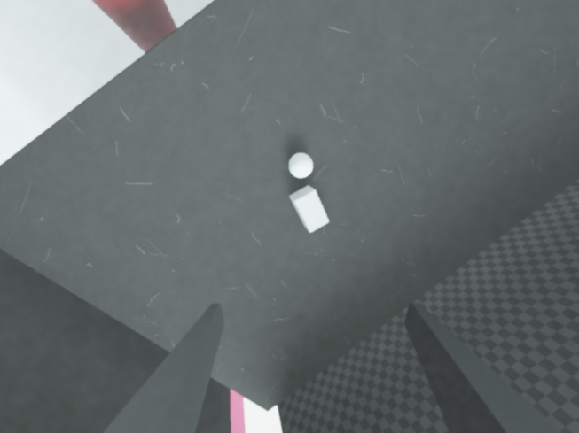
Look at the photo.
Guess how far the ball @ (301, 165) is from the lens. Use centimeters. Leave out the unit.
34.0
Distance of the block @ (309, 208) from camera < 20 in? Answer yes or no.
Yes.
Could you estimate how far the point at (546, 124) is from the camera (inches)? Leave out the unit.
18.6
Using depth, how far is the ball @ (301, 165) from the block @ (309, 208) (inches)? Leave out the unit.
2.7
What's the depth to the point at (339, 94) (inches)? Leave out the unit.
14.0
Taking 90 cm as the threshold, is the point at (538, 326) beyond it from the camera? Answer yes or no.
No.
